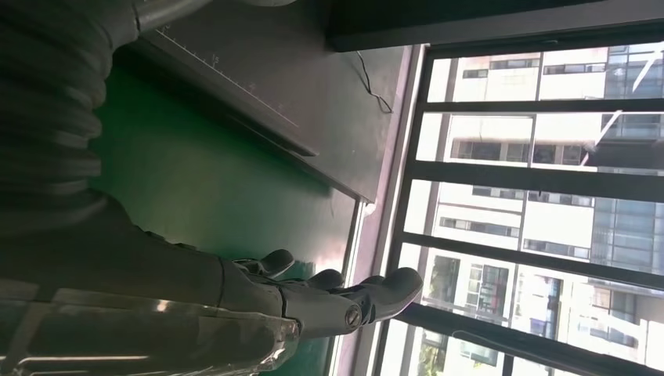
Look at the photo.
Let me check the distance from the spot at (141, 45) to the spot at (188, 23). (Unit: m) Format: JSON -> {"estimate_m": 0.040}
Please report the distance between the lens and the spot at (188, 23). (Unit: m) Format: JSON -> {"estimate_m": 0.244}
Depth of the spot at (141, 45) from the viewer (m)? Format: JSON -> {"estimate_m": 0.222}
